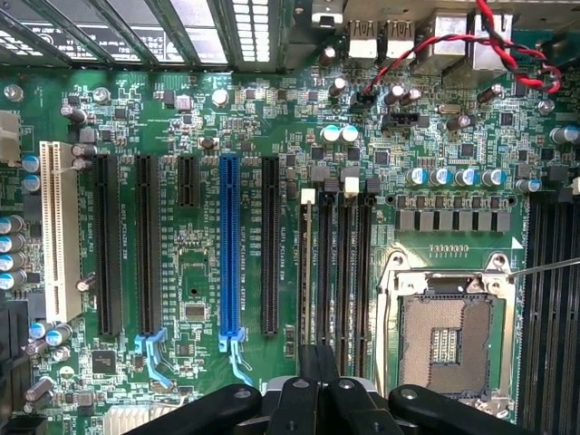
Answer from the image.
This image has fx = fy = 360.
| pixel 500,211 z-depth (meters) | 0.189 |
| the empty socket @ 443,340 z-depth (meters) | 0.197 |
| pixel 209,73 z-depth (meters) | 0.181 |
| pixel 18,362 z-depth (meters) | 0.175 |
